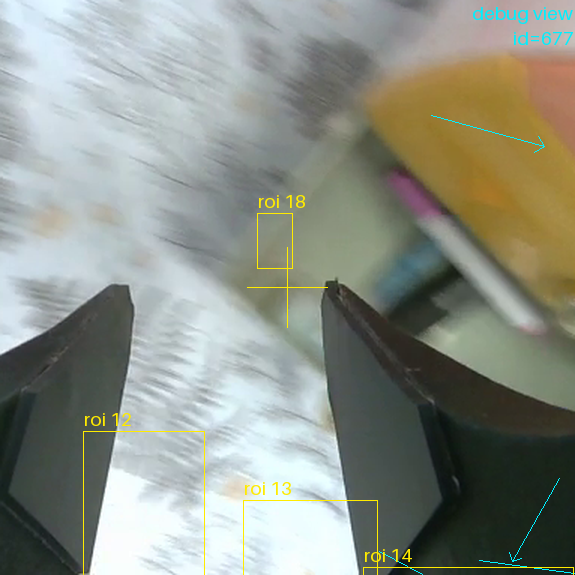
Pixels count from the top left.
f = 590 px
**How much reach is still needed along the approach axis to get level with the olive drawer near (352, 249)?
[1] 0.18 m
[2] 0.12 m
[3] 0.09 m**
2

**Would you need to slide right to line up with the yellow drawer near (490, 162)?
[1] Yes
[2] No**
1

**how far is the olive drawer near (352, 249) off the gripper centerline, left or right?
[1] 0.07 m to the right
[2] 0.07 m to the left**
1

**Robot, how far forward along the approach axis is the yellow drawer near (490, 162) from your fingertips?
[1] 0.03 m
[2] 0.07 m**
2

